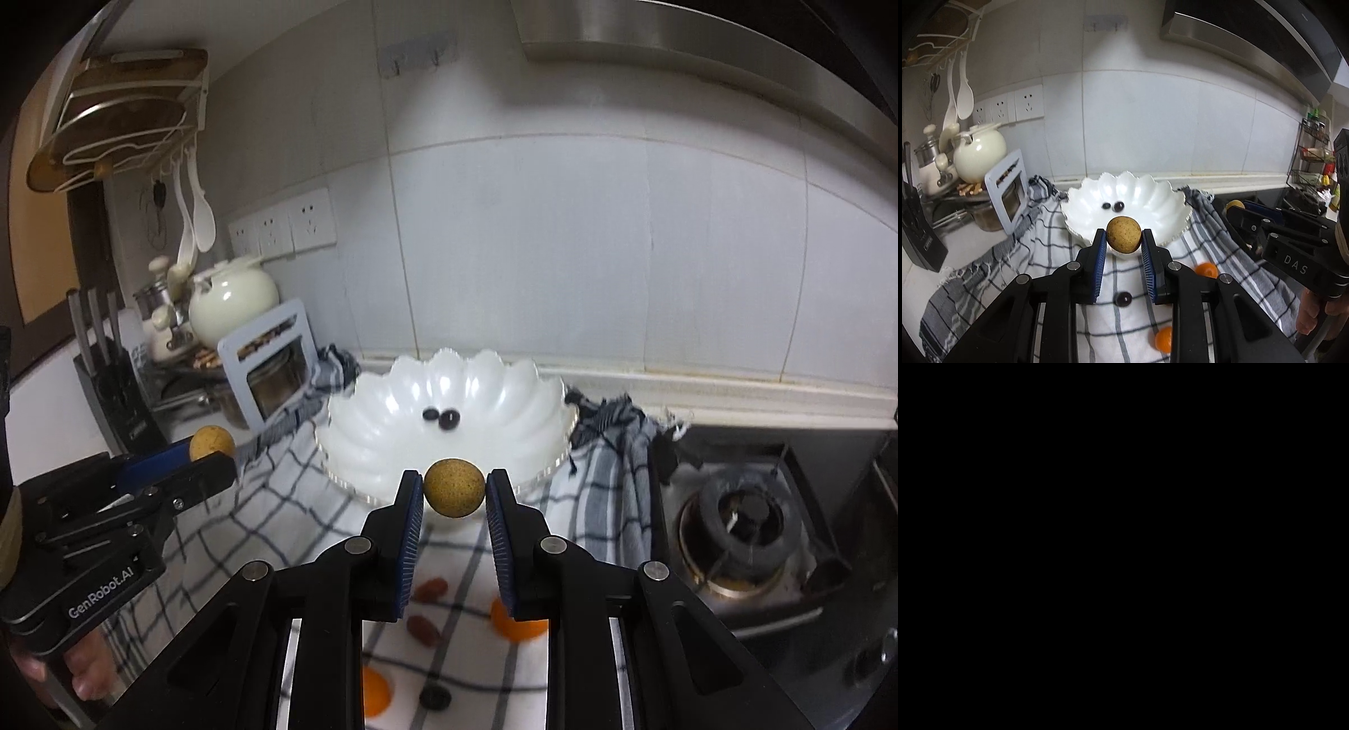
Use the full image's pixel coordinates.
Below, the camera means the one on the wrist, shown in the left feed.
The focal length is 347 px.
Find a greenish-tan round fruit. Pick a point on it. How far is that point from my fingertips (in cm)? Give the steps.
Where the fingertips would meet: pixel (457, 481), depth ≈ 12.9 cm
Greenish-tan round fruit: pixel (453, 485), depth ≈ 11.6 cm
Forward = object depth − fingertip depth = 11.6 − 12.9 = -1.3 cm
Right of the fingertips ≈ -0.1 cm
Down from the fingertips ≈ -0.2 cm
Total distance = √(forward² + right² + down²) = √((-1.3)² + (-0.1)² + (-0.2)²) = 1.3 cm
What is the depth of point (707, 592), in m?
0.190
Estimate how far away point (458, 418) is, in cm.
43.0
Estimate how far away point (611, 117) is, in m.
0.284
